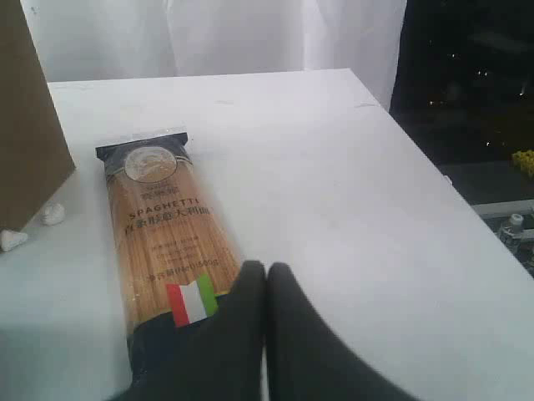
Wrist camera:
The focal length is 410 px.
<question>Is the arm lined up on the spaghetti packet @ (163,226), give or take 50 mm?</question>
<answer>No.</answer>
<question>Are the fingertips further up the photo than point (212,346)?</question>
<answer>Yes.</answer>
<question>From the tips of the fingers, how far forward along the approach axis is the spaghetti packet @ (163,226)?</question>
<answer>About 20.7 cm along the axis.</answer>
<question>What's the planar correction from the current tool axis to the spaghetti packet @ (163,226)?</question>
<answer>You'd move 8.3 cm to the left and 8.1 cm down.</answer>
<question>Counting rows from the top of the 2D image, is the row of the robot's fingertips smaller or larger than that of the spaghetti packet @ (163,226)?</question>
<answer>The row number is larger for the robot's fingertips.</answer>
